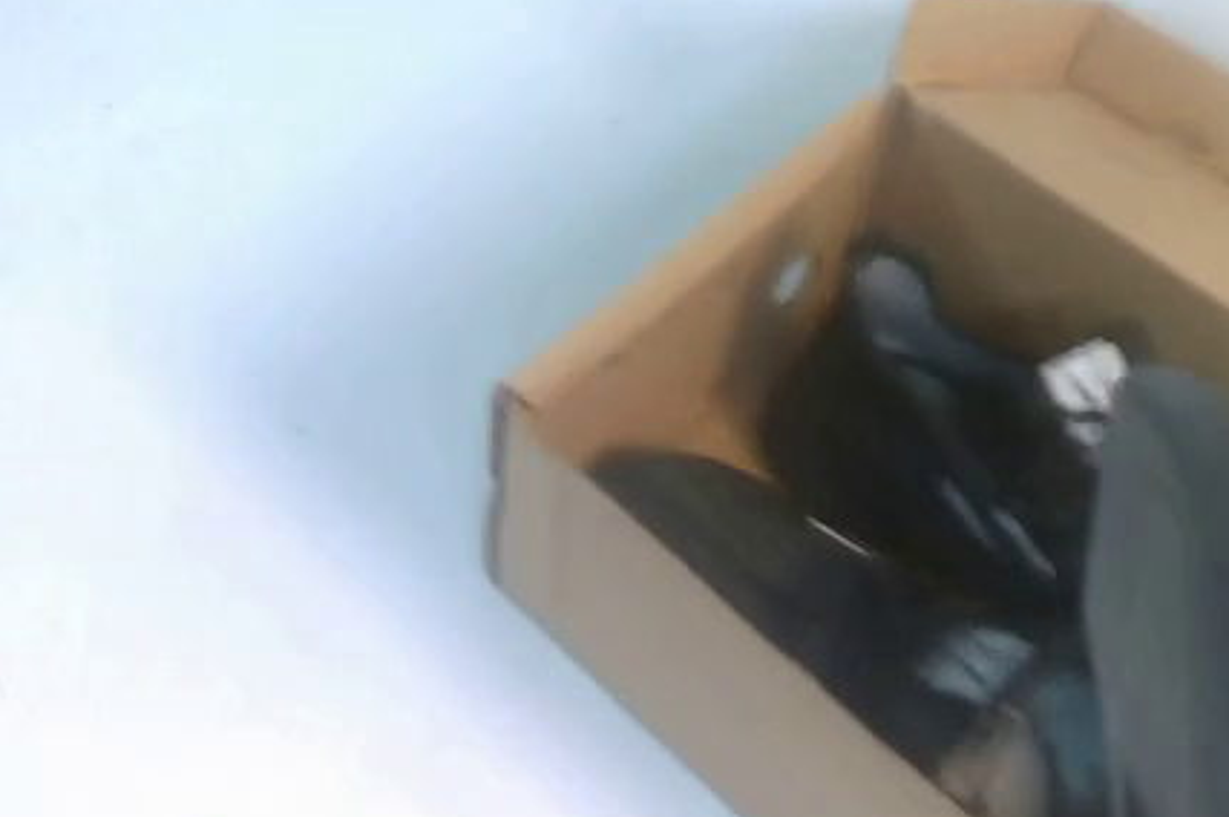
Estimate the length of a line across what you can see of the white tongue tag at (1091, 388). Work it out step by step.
True size: about 2.8 cm
Edges: (1061, 408), (1126, 366)
Size in the image = sqrt((1126 - 1061)^2 + (408 - 366)^2) = 77 px
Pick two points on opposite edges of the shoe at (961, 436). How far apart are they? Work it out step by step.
True size: about 8.4 cm
Edges: (893, 554), (1008, 357)
Size in the image = sqrt((1008 - 893)^2 + (554 - 357)^2) = 228 px
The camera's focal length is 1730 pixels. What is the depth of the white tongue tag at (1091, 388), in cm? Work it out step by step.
Depth = focal length * true size / size in the image = 1730 * 2.8 / 77 = 62.9 cm
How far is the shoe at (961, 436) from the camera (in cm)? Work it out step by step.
Depth = focal length * true size / size in the image = 1730 * 8.4 / 228 = 63.7 cm
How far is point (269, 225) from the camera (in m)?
0.763
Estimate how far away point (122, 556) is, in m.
0.652
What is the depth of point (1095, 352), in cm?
60.4
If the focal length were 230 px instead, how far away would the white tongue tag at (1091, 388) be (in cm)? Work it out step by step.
Depth = focal length * true size / size in the image = 230 * 2.8 / 77 = 8.4 cm
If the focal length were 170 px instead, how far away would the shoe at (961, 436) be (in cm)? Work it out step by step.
Depth = focal length * true size / size in the image = 170 * 8.4 / 228 = 6.3 cm
